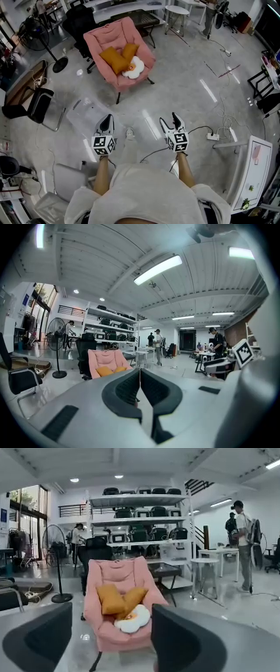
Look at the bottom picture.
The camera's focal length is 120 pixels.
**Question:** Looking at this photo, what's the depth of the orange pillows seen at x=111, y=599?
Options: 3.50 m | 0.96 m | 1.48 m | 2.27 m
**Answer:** 0.96 m

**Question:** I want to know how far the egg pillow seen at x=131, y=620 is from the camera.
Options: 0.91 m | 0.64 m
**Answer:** 0.91 m

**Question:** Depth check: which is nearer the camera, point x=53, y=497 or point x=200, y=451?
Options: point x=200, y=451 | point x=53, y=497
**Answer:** point x=200, y=451

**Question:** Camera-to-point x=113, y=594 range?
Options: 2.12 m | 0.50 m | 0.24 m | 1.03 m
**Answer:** 1.03 m

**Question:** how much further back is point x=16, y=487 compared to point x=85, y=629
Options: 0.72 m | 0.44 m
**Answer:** 0.44 m

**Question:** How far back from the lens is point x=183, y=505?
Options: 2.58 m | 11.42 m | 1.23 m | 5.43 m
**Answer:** 2.58 m

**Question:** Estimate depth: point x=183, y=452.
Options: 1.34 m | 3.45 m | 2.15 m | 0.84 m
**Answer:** 2.15 m

